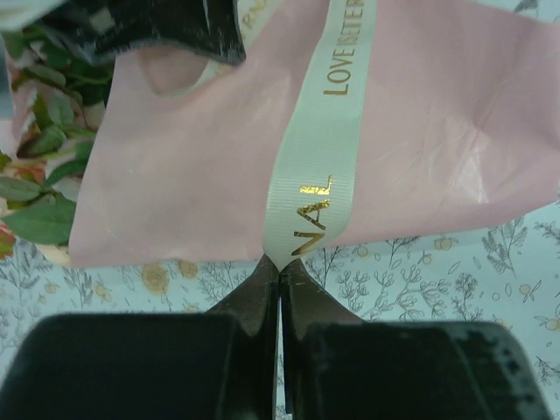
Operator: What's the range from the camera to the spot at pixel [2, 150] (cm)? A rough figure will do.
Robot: 29 centimeters
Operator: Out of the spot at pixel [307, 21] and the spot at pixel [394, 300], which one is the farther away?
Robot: the spot at pixel [394, 300]
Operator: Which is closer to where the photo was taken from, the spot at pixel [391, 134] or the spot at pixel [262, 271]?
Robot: the spot at pixel [262, 271]
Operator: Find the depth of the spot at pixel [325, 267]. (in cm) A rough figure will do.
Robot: 31 centimeters
